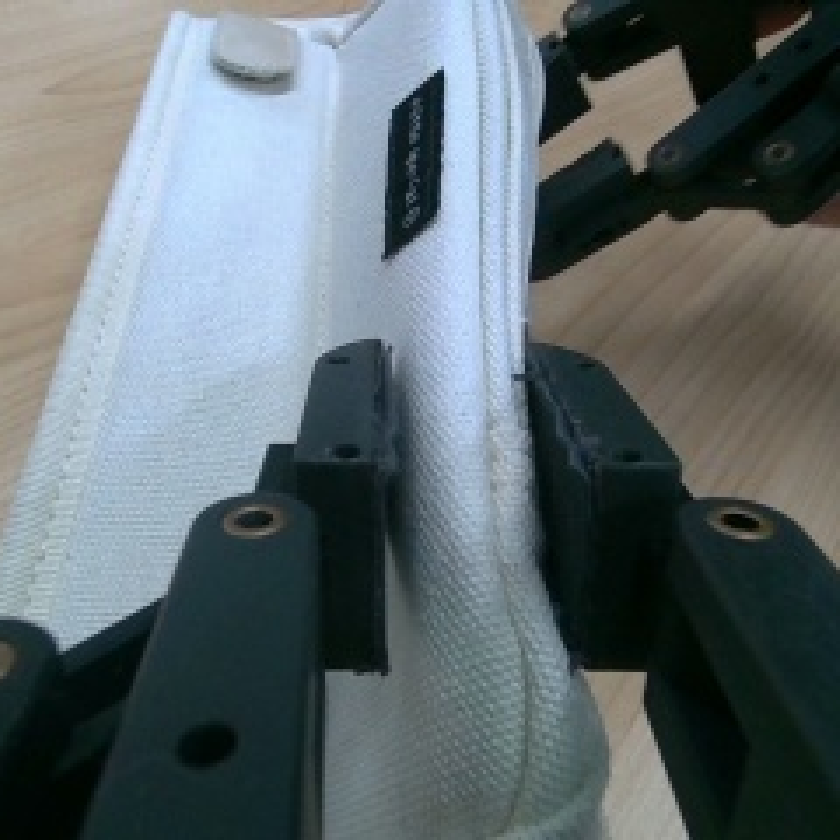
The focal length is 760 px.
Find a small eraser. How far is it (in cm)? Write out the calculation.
Position in the image: (253, 47)
Edges: (216, 38), (294, 58)
Size in pixels = sqrt((294 - 216)**2 + (58 - 38)**2) = 81 px
Physical size ~ 2.4 cm
Distance from the camera = focal length * physical size / size in pixels = 760 * 2.4 / 81 = 22.5 cm
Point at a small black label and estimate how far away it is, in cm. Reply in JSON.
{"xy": [414, 180], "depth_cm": 14.1}
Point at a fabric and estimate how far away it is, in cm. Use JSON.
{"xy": [243, 278], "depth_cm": 19.5}
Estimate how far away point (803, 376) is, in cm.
25.9
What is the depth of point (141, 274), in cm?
19.0
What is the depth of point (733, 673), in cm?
6.1
